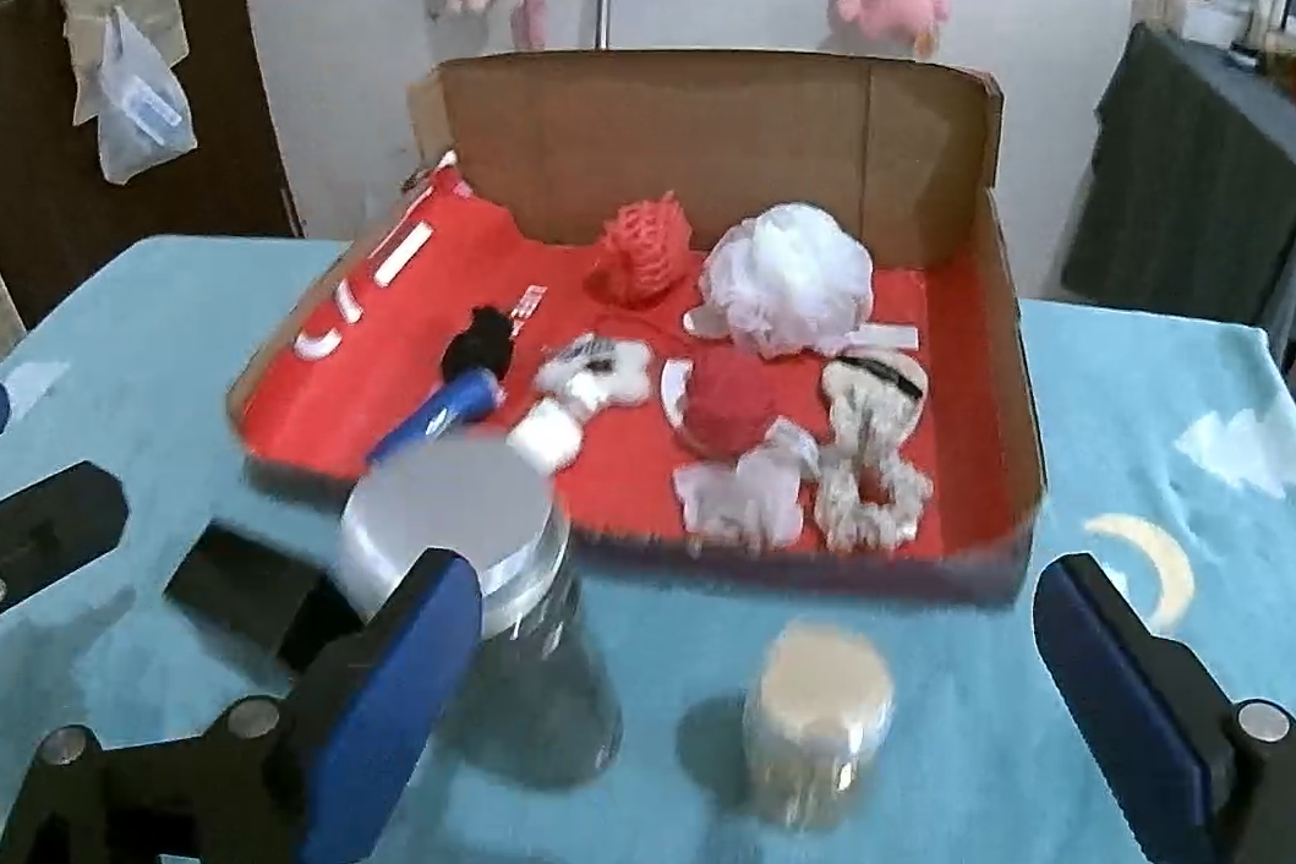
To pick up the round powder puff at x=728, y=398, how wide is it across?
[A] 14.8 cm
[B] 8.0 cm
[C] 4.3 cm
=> [C] 4.3 cm
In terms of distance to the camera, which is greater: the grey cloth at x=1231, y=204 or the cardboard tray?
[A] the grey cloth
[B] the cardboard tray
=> [A] the grey cloth
